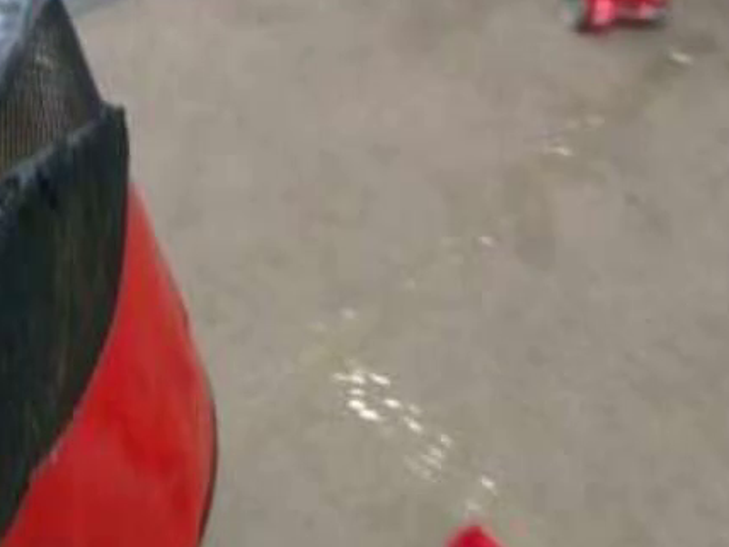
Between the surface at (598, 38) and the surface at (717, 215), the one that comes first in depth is the surface at (717, 215).
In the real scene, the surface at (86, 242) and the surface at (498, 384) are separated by 59.0 centimetres, point to point.
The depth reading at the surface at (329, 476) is 62.7 centimetres.
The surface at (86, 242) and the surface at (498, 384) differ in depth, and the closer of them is the surface at (86, 242).
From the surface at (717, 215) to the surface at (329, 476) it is 45.5 centimetres.
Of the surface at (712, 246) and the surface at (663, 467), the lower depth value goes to the surface at (663, 467).
